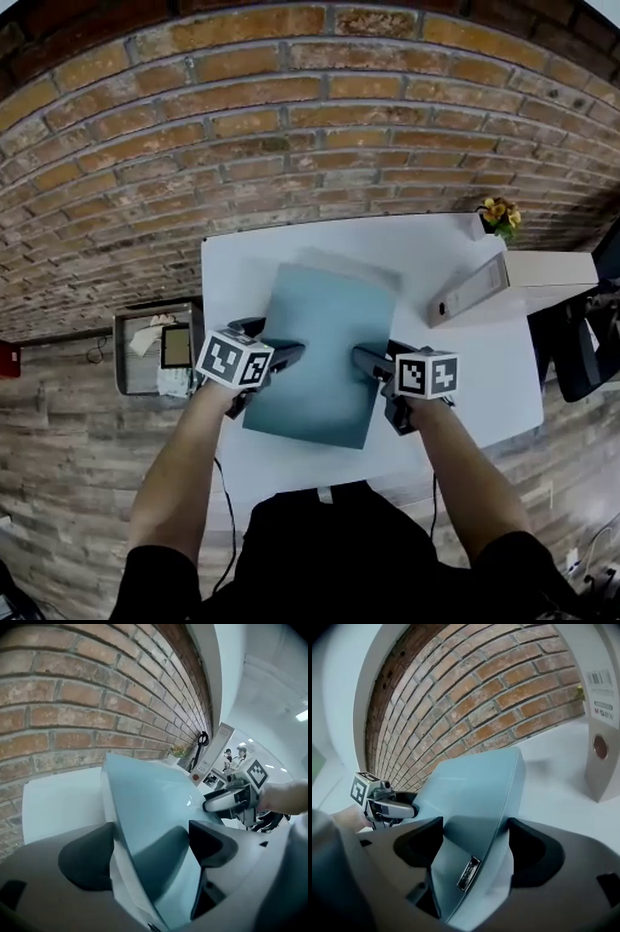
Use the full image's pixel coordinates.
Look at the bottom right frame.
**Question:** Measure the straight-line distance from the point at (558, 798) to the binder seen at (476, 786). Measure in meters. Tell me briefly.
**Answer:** Somewhere around 0.146 m.

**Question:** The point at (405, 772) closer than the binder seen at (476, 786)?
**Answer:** no

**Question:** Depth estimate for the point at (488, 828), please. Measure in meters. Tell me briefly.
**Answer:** The depth is 0.072 m.

